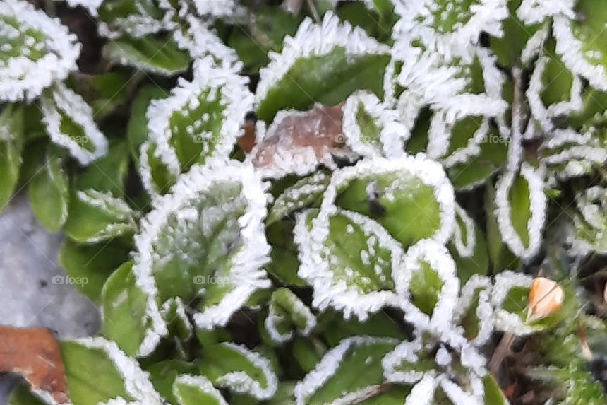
Operator: Depth to the green leaf located at [321, 68], please.
Robot: Looks like 0.168 m.
Operator: I'd like to know the width of the dead leaf fragment located at [302, 142].
Robot: Approximately 0.008 m.
Operator: Length of the frosted leaf located at [202, 247]?
Robot: Looks like 0.027 m.
Operator: Could you tell me whether the frosted leaf located at [202, 247] would fit into a gap 0.03 m wide? True or false?
Robot: True
Operator: Hey, how wide's the green leaf located at [321, 68]?
Robot: About 0.012 m.
